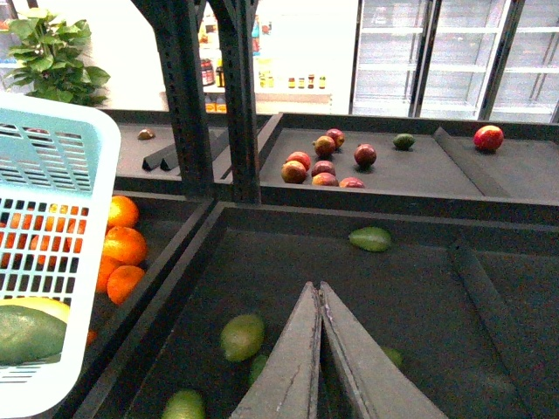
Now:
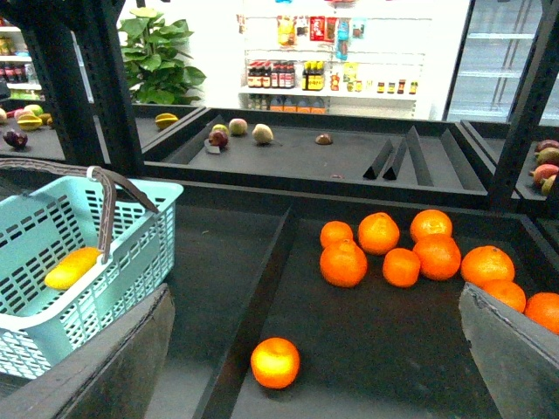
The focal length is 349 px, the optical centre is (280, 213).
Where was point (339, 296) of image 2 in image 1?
hidden
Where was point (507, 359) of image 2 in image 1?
on the gripper
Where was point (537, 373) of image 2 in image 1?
on the gripper
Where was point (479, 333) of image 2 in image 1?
on the gripper
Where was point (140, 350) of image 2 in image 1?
on the gripper
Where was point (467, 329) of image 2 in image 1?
on the gripper
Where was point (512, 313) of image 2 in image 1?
on the gripper
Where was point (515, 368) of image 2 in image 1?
on the gripper
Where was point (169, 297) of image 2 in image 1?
on the gripper
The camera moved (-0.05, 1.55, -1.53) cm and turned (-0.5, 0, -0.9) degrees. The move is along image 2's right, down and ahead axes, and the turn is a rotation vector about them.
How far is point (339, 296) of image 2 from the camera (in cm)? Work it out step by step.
In image 1: hidden, so can't triangulate
Estimated depth ≈ 69.6 cm
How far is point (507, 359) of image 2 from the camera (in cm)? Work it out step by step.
In image 1: it moves with the camera, so can't triangulate
Estimated depth ≈ 8.0 cm
